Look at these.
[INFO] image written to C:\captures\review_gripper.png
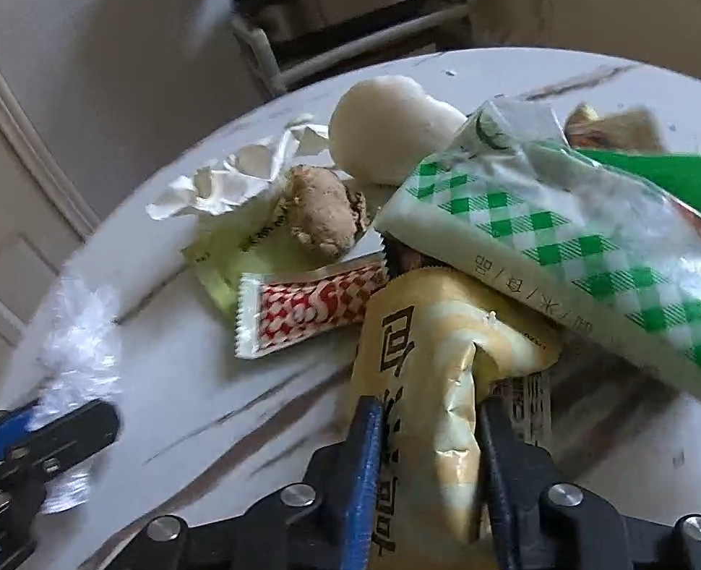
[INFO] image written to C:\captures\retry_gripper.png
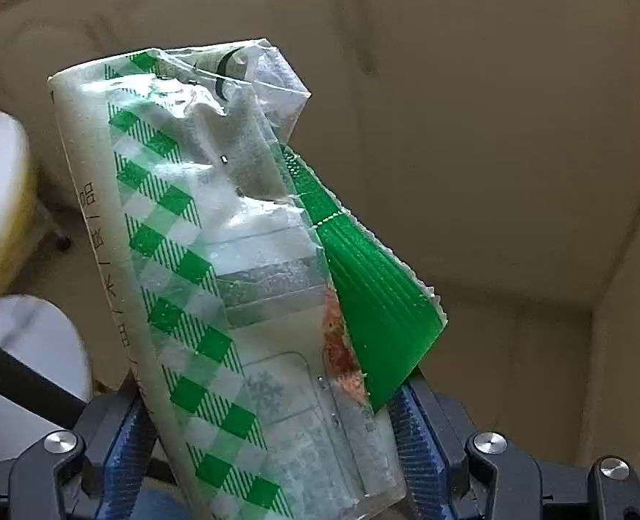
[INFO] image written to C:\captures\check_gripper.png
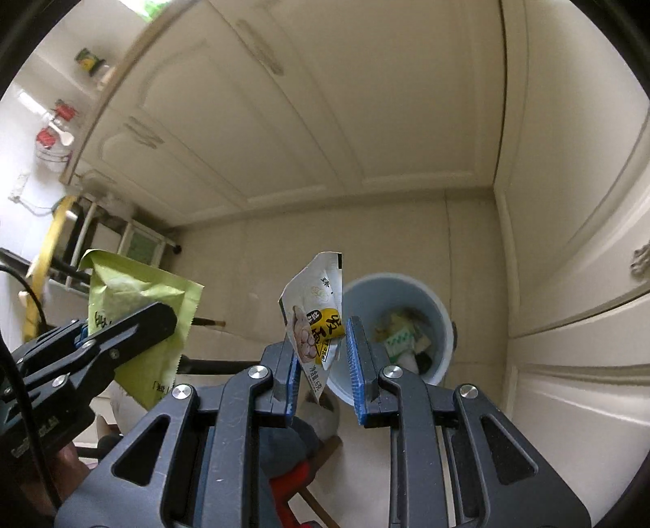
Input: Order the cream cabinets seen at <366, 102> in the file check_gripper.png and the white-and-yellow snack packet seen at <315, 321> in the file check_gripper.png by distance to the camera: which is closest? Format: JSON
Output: {"result": "white-and-yellow snack packet"}
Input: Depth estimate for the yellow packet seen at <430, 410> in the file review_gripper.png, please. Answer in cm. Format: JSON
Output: {"result_cm": 9.3}
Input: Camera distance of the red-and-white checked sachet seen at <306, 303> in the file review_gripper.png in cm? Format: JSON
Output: {"result_cm": 17.5}
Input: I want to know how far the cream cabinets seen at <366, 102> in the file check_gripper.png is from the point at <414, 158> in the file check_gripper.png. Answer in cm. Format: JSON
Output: {"result_cm": 20.9}
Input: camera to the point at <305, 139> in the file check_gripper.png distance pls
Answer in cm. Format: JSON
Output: {"result_cm": 54.2}
